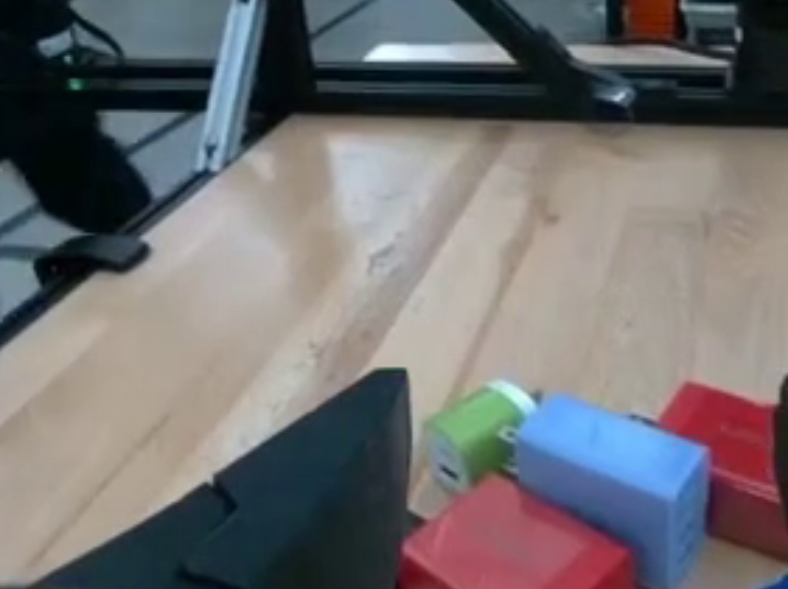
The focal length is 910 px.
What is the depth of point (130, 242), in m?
0.511
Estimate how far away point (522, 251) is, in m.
0.486
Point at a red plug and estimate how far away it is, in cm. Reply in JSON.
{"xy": [511, 579], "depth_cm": 26.0}
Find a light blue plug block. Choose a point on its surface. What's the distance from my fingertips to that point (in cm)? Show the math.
Where the fingertips would meet: at (588, 404), depth ≈ 10.9 cm
Light blue plug block: at (604, 466), depth ≈ 27.4 cm
Ahead = object depth - fingertip depth = 27.4 - 10.9 = 16.5 cm
Right of the fingertips ≈ 2.1 cm
Down from the fingertips ≈ 4.7 cm
Total distance = sqrt(ahead^2 + right^2 + down^2) = sqrt(16.5^2 + 2.1^2 + 4.7^2) = 17.3 cm
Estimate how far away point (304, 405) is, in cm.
38.0
